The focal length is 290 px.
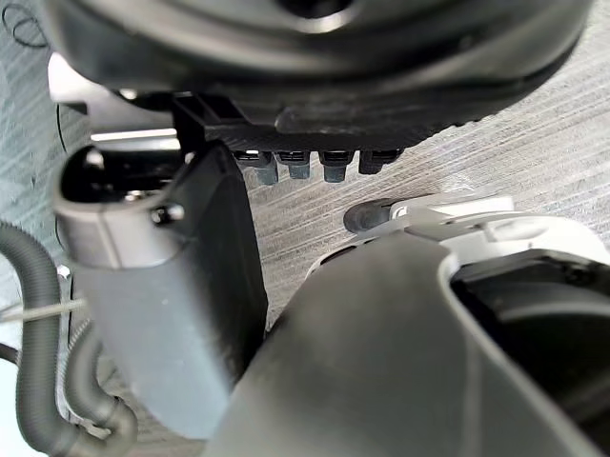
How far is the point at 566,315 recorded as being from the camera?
0.076m

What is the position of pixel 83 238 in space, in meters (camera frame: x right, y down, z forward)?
(-0.038, 0.001, 0.048)

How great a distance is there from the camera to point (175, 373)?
0.211 ft

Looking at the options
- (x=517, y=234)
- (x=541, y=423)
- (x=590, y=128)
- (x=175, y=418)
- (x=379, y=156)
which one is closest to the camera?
(x=541, y=423)

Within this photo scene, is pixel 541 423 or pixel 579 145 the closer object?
pixel 541 423

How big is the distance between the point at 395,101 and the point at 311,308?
0.060 m

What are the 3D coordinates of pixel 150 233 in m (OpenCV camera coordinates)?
(-0.027, 0.000, 0.048)

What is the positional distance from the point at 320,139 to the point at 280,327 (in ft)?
0.183

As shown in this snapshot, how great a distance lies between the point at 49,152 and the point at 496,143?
49.46 inches

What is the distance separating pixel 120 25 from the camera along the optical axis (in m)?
0.040

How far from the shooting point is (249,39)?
0.042m

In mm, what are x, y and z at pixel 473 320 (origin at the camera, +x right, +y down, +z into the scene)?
(39, 21, 69)

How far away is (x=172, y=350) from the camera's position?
2.40 inches

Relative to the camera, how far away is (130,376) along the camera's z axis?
0.065 metres

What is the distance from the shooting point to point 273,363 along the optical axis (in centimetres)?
7.2

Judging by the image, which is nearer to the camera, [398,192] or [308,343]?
[308,343]

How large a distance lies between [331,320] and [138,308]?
0.047 m

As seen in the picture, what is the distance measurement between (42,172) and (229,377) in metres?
1.244

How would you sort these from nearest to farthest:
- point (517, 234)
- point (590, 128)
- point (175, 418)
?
point (175, 418), point (517, 234), point (590, 128)

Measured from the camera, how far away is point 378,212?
565 mm

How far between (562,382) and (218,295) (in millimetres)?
78

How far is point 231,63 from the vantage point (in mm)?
44

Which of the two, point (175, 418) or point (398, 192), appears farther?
point (398, 192)
